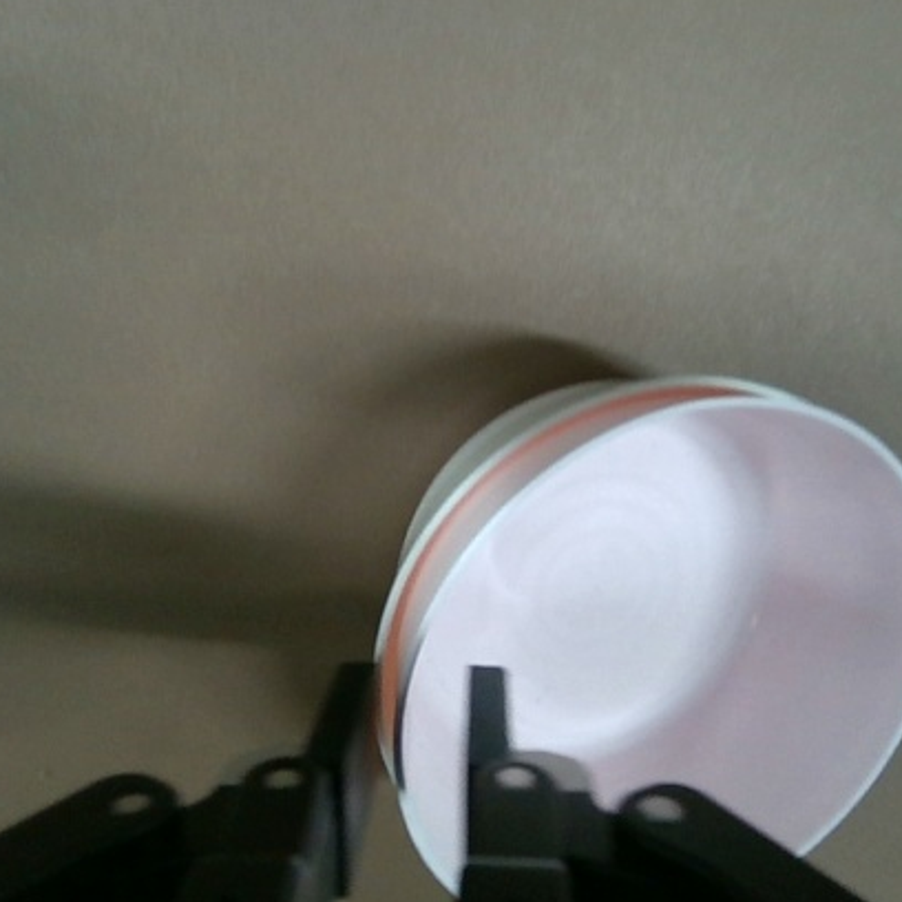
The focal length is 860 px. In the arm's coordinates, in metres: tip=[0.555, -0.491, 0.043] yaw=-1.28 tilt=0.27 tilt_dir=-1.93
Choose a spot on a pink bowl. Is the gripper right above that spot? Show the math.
Pink bowl: at (690, 609)
Going straight down, the gripper lands at: (419, 742)
Gap right in the image ≈ 0.068 m
Gap up in the image ≈ 0.009 m
Image right, in the arm's axes = (cos(yaw), sin(yaw)) = (cos(-1.28), sin(-1.28)) = (0.287, -0.958)
Image up, in the arm's axes = (-sin(yaw), cos(yaw)) = (0.958, 0.287)
Move = gap right × image right + gap up × image up = 0.068 × (0.287, -0.958) + 0.009 × (0.958, 0.287) = (0.028, -0.063) m
New position = tip + move = (0.555, -0.491) + (0.028, -0.063) = (0.583, -0.554) m
Distance to move = √(0.028² + (-0.063)²) = 0.069 m
Lined up (within 0.02 m)? 0.069 ≥ 0.02, so no
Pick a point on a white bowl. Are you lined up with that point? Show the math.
White bowl: at (463, 476)
Going straight down, the gripper lands at: (419, 742)
Gap right in the image ≈ 0.012 m
Gap up in the image ≈ 0.050 m
Image right, in the arm's axes = (cos(yaw), sin(yaw)) = (cos(-1.28), sin(-1.28)) = (0.287, -0.958)
Image up, in the arm's axes = (-sin(yaw), cos(yaw)) = (0.958, 0.287)
Move = gap right × image right + gap up × image up = 0.012 × (0.287, -0.958) + 0.050 × (0.958, 0.287) = (0.051, 0.003) m
New position = tip + move = (0.555, -0.491) + (0.051, 0.003) = (0.606, -0.488) m
Distance to move = √(0.051² + 0.003²) = 0.051 m
Lined up (within 0.02 m)? 0.051 ≥ 0.02, so no
